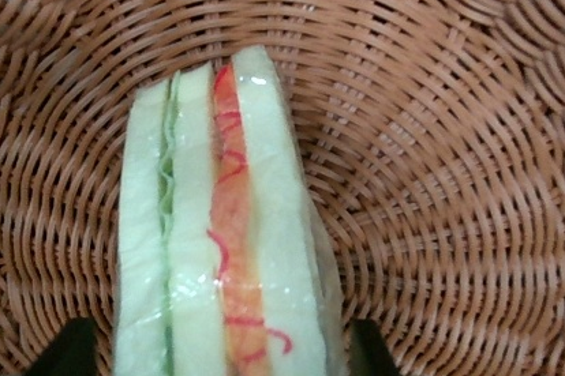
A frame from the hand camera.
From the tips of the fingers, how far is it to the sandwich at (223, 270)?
2in

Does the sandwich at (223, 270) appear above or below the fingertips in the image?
above

